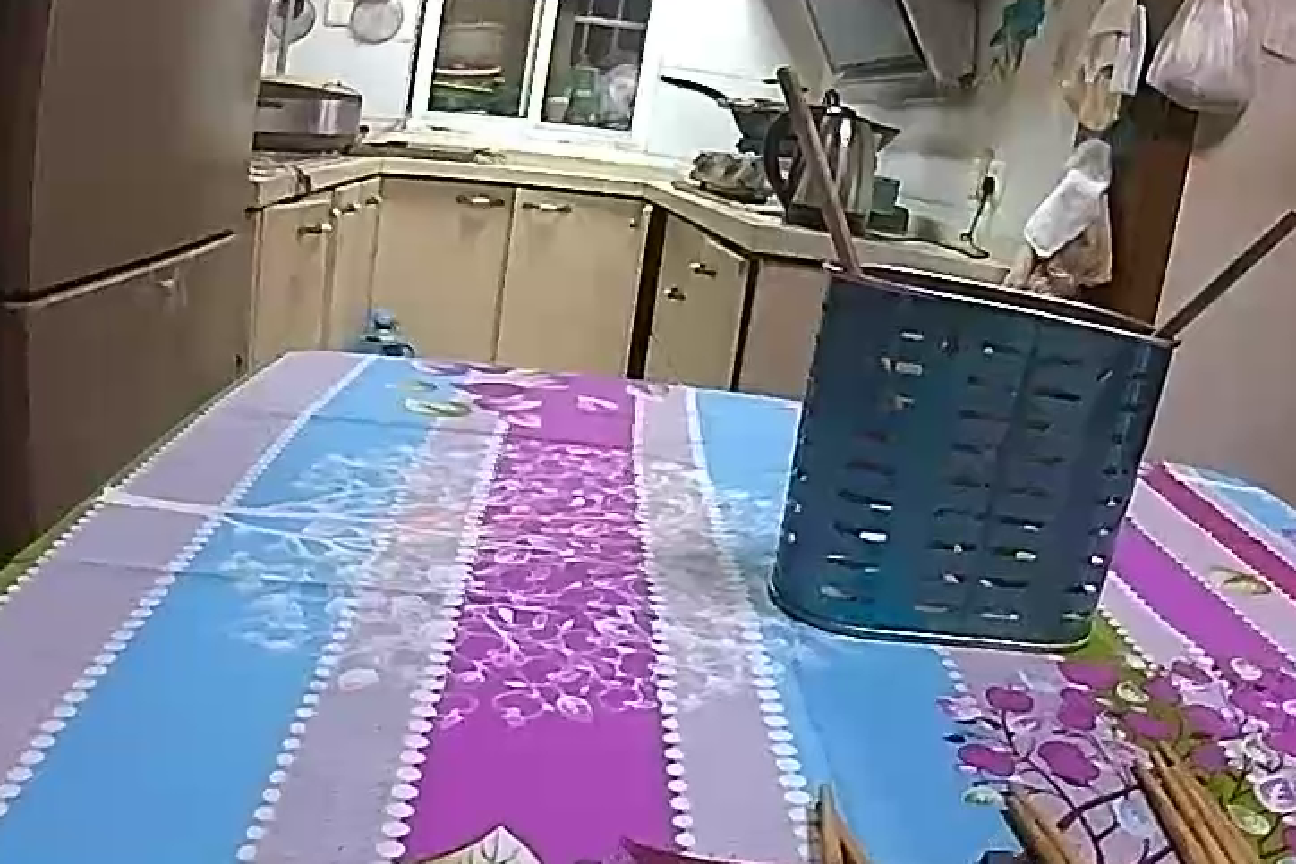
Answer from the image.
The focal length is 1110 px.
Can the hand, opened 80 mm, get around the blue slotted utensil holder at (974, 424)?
No
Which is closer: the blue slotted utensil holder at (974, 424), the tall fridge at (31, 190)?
The blue slotted utensil holder
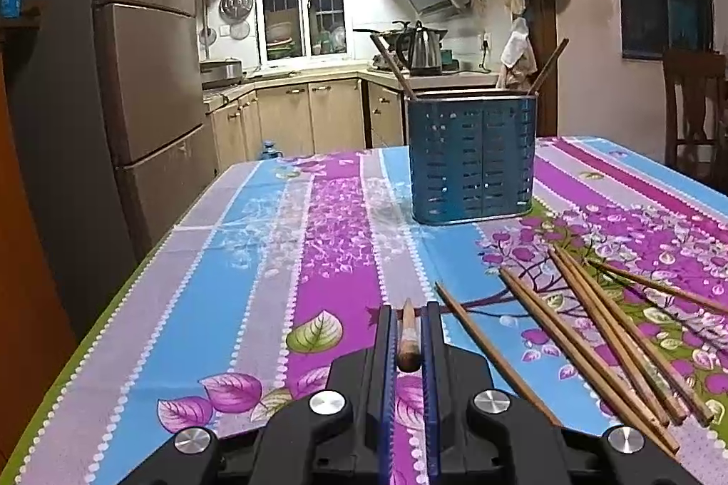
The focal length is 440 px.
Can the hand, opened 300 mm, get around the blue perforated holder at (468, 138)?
Yes
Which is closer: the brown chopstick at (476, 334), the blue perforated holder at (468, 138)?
The brown chopstick
